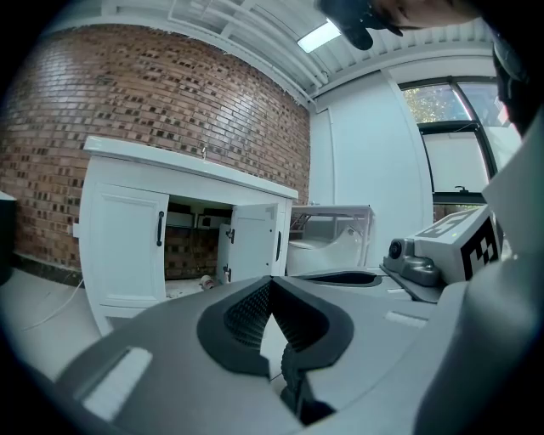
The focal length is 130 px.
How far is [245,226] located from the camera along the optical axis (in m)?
0.475

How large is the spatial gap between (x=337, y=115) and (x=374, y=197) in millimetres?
1329

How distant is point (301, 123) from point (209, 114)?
139.5 cm

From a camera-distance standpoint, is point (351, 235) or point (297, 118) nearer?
point (351, 235)

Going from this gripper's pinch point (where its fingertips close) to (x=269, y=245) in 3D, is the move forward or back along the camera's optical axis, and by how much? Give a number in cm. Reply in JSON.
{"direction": "forward", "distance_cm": 24.6}

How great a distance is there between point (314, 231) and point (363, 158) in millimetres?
1078

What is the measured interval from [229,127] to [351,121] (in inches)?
61.53

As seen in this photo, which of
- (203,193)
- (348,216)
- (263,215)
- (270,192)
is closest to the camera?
(263,215)

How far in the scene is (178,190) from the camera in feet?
1.352

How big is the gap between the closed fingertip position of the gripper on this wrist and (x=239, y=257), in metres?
0.414

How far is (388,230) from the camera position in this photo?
1.018 metres

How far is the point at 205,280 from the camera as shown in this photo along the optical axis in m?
0.580

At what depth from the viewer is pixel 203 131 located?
0.859 metres

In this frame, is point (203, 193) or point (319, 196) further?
point (319, 196)

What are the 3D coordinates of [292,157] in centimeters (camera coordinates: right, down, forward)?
(26.0, -74.2, 156.7)

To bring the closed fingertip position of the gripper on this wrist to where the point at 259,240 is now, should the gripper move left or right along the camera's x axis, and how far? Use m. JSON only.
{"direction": "left", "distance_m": 0.049}

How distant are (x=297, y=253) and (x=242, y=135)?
119.5cm

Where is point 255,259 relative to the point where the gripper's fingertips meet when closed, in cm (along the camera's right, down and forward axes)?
(-6.4, 9.1, 28.8)

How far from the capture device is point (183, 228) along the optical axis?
799 millimetres

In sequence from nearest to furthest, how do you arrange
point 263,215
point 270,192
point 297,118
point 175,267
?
point 263,215
point 270,192
point 175,267
point 297,118

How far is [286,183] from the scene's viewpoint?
58.83 inches

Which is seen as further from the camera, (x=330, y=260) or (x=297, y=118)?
(x=297, y=118)

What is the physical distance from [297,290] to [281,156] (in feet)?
5.091

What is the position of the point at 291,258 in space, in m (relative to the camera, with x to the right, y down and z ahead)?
(0.160, 0.384, 1.075)

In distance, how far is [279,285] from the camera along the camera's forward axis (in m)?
0.091

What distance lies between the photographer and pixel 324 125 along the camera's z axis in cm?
165.4

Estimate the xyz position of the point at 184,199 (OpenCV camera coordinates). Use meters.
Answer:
(-0.373, -0.065, 0.475)
